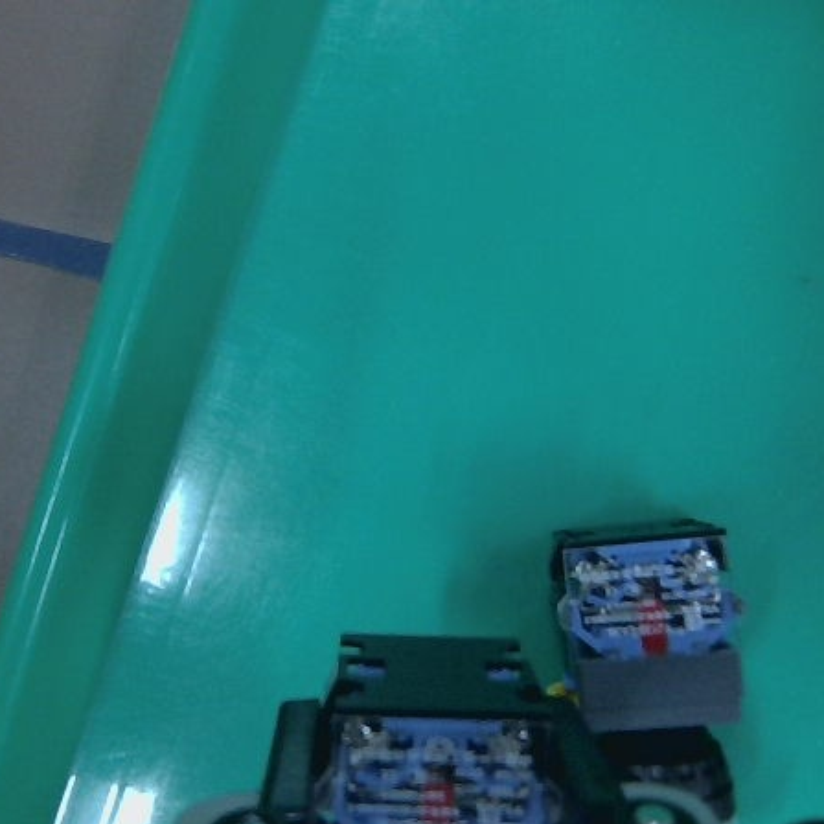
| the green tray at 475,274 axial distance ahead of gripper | 0.05 m |
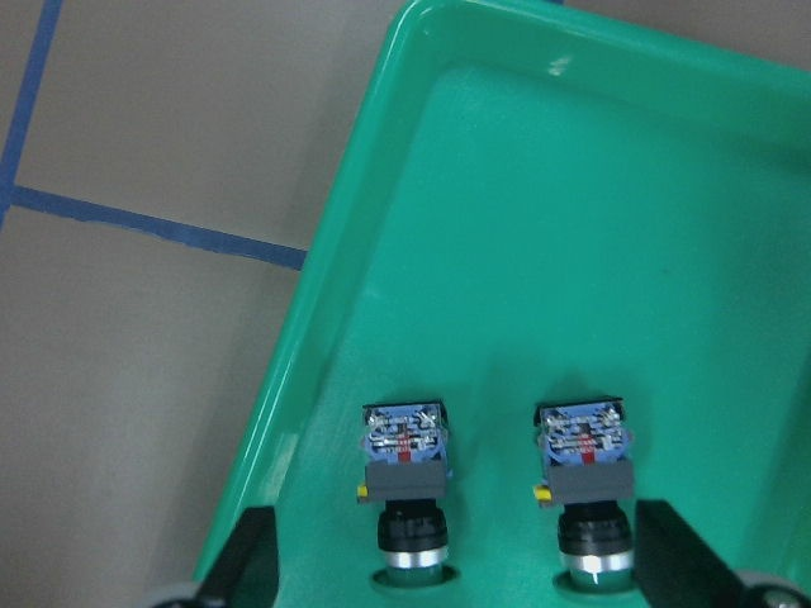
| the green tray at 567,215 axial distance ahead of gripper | 0.11 m |
